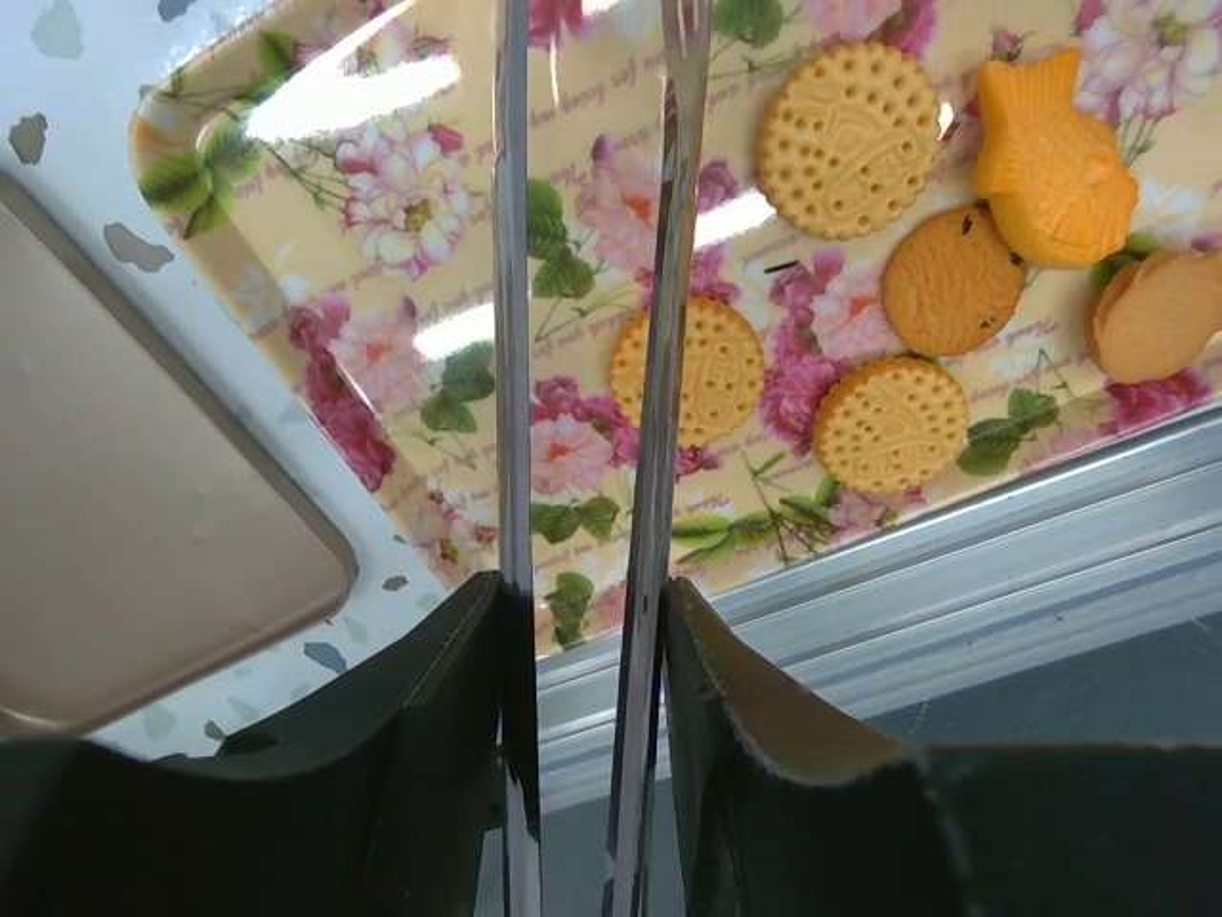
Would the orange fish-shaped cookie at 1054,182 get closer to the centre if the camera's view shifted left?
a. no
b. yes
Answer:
a.
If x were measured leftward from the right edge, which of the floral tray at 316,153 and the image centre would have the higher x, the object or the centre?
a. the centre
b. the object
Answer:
b.
